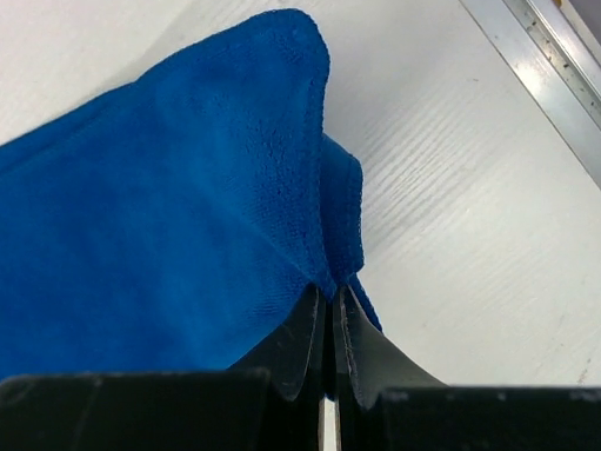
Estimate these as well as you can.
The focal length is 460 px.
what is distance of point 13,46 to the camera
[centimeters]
23.1

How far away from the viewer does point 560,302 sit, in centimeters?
26.5

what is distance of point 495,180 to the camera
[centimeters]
24.4

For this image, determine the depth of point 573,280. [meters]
0.260

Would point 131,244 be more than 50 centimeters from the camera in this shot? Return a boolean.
false

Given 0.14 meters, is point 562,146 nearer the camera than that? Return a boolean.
false

